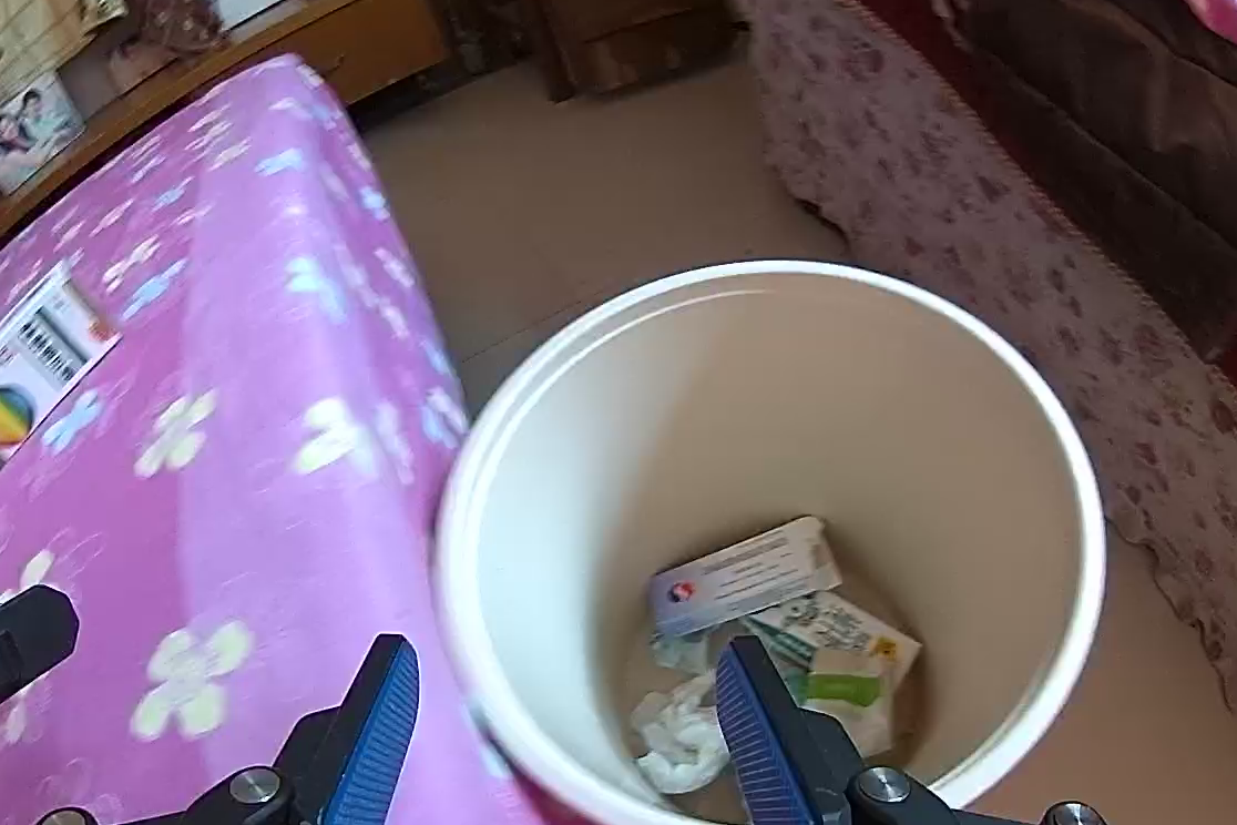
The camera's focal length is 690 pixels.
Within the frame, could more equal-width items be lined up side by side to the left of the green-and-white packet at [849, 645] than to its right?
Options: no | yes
yes
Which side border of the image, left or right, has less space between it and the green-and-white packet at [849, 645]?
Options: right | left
right
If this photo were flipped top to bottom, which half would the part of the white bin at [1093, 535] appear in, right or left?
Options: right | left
right
